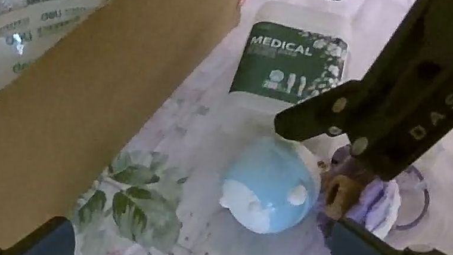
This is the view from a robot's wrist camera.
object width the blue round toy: 5 centimeters
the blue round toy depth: 20 centimeters
